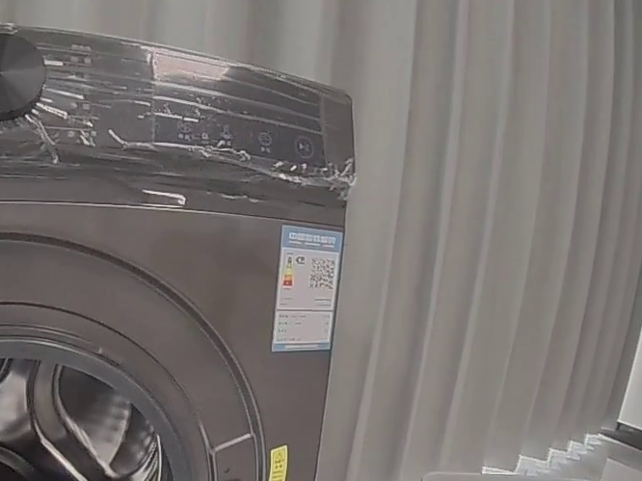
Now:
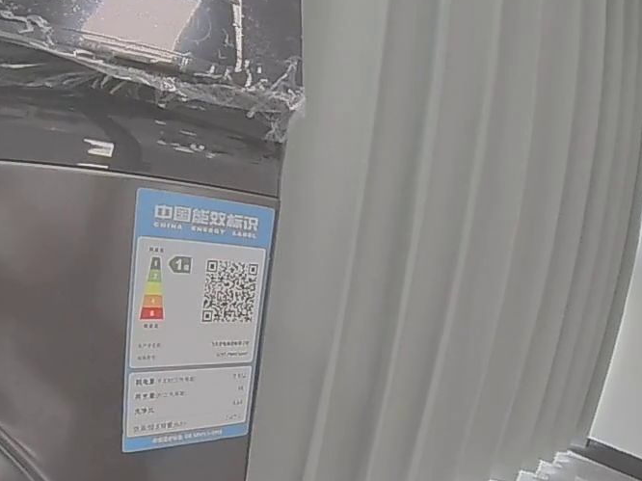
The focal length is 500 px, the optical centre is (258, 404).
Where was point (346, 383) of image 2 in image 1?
[388, 360]
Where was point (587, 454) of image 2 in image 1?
[617, 437]
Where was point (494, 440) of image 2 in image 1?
[523, 416]
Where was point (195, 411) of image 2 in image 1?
[305, 333]
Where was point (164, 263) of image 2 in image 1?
[293, 259]
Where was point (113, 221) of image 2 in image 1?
[273, 240]
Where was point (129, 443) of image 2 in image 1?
[274, 347]
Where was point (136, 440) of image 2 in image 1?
[277, 345]
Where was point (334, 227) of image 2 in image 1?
[376, 233]
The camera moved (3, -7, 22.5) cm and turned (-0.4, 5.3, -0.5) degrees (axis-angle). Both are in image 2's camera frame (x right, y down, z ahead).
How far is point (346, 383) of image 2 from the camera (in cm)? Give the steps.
In image 1: (388, 360)
Lens distortion: small
With the camera's turn undone = (388, 360) rotated by (0.4, -5.3, 0.5) degrees = (340, 358)
Parallax in y = 358 - 383 = -25 px
Pixels from centre = 358 - 404 = -46 px
Depth = (focal length * move down - pixels from centre * move ahead) / parallax = (500 * (-7) - (-46) * 22.5) / (-25) = (-3500 - (-1035)) / (-25) = -2465 / (-25) = 98.6 cm
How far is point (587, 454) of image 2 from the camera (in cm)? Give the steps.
In image 1: (617, 437)
Lens distortion: too large to triangulate
Depth: about 212.2 cm
